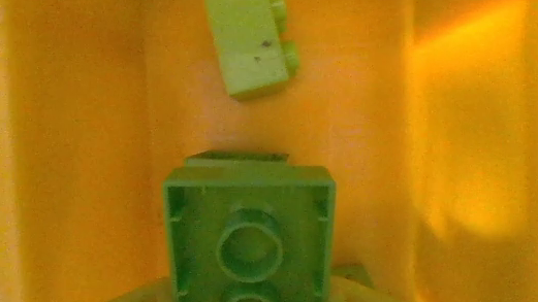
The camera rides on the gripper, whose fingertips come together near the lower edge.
### Quick one: fingertip distance to the yellow bin @ x=71, y=106? Tell me briefly.
6.5 centimeters.

### Quick one: fingertip distance to the green lego @ x=248, y=252? Tell me briefly.
2.4 centimeters.

